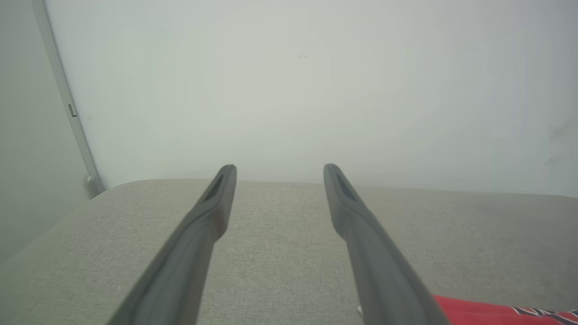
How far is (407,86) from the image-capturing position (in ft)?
1.826

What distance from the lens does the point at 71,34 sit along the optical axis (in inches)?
21.92

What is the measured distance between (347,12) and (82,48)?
69.3 centimetres

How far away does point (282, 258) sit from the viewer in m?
0.277

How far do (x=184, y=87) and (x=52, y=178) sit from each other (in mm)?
444

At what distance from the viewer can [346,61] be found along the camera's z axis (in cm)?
54.3

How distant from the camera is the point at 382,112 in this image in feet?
1.918

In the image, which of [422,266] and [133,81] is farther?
[133,81]

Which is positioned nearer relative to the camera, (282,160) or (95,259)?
(95,259)

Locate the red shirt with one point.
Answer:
[479, 313]

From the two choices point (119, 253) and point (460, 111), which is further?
point (460, 111)

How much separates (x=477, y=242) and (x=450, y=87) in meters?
0.409

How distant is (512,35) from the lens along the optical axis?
498 millimetres

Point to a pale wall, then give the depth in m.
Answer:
(289,81), 0.569 m

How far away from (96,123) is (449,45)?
0.988 m

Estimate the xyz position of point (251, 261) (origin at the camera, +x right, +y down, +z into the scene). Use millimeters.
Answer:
(-45, 132, 273)

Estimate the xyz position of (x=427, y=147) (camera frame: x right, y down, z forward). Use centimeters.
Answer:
(39.0, -1.8, 61.4)

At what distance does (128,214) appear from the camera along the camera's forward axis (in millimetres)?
361

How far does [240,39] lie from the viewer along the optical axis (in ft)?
1.772
